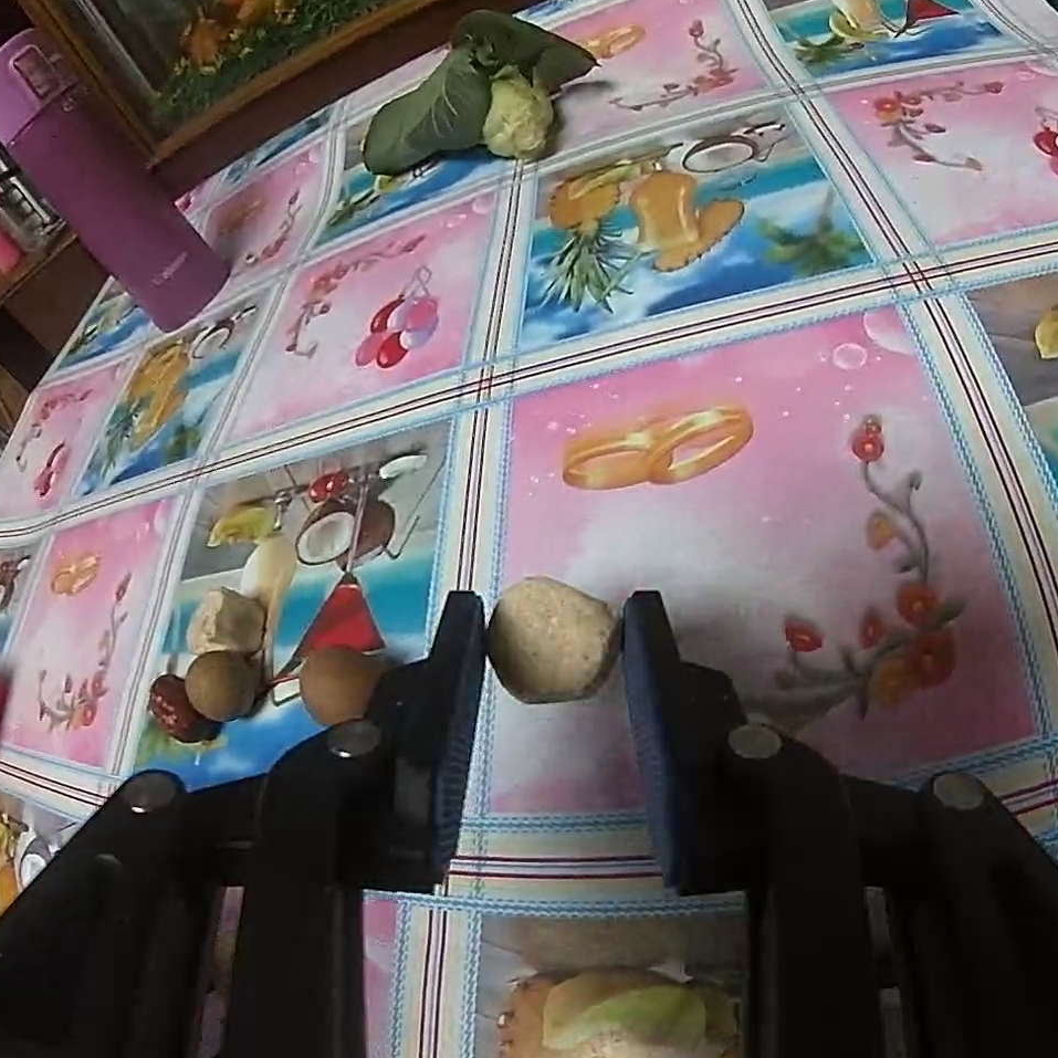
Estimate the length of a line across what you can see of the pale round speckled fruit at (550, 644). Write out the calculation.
True size ≈ 2.3 cm
Opposite edges: (530, 703), (571, 586)
Size in the image = √((571 - 530)² + (703 - 586)²) = 124 px
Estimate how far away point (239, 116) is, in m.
1.130
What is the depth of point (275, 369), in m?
0.299
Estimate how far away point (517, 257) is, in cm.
27.1
